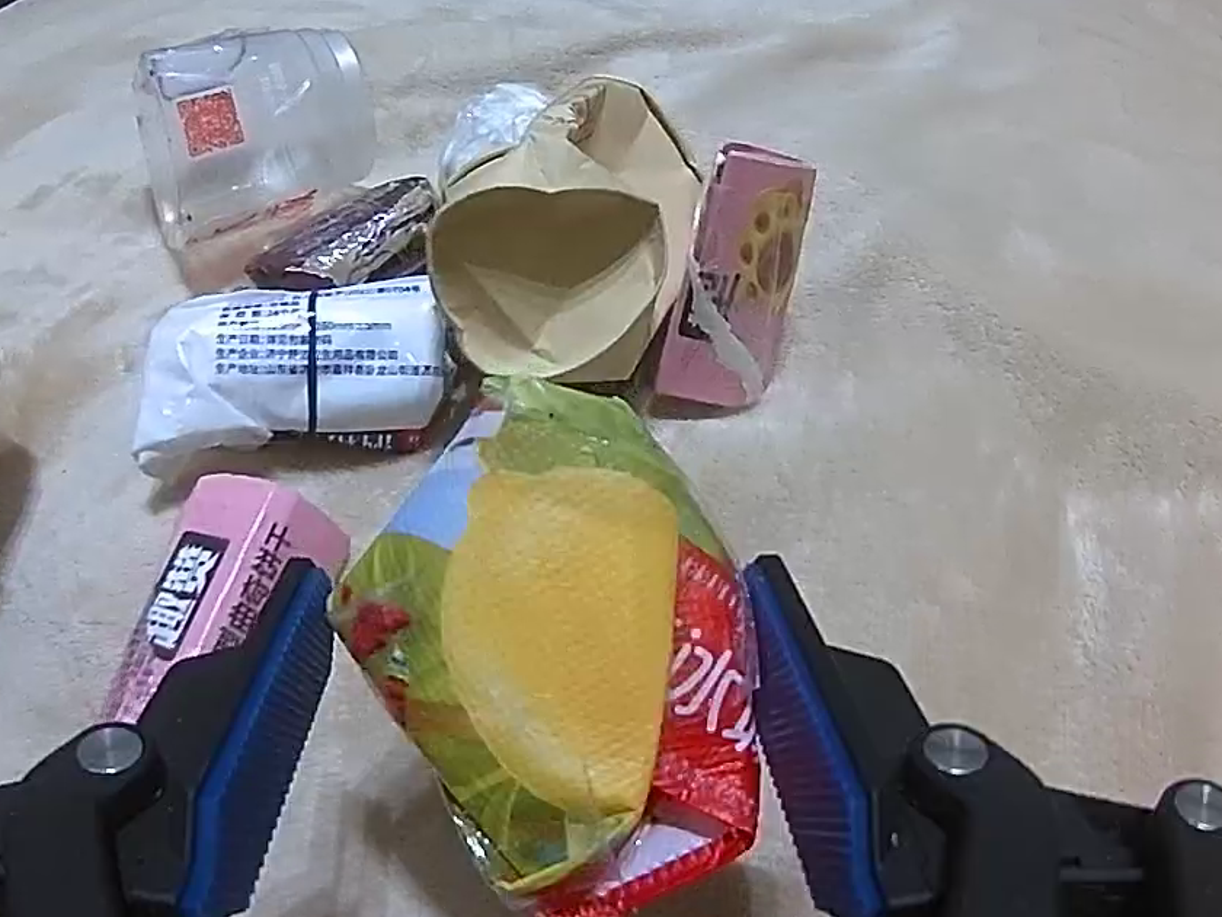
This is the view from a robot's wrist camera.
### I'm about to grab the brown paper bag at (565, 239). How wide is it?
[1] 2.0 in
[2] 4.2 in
[1] 2.0 in

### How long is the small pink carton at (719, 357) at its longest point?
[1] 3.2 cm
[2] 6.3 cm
[2] 6.3 cm

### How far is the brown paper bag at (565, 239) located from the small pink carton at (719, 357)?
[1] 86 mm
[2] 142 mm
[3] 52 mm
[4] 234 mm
[3] 52 mm

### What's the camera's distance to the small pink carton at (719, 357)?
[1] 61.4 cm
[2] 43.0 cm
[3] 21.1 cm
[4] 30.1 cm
[3] 21.1 cm

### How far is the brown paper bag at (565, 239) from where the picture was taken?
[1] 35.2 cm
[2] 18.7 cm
[2] 18.7 cm

